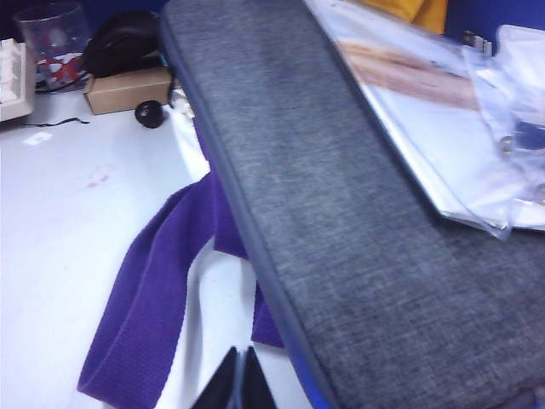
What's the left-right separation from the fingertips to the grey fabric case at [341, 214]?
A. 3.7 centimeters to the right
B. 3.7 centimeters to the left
A. 3.7 centimeters to the right
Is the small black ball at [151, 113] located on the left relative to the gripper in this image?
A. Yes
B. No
A. Yes
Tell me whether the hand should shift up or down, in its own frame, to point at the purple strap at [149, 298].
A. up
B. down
B. down
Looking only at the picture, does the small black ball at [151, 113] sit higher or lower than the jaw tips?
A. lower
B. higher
B. higher
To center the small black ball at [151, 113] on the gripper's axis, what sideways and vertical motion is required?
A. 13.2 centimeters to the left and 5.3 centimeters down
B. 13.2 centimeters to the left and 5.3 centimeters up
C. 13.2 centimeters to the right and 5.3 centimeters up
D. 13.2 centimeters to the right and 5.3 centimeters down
A. 13.2 centimeters to the left and 5.3 centimeters down
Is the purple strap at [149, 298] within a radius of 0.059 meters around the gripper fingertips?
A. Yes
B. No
B. No
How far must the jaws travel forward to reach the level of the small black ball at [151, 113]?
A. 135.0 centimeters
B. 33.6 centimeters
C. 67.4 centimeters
B. 33.6 centimeters
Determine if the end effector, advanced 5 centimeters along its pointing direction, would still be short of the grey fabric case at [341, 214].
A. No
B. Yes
B. Yes
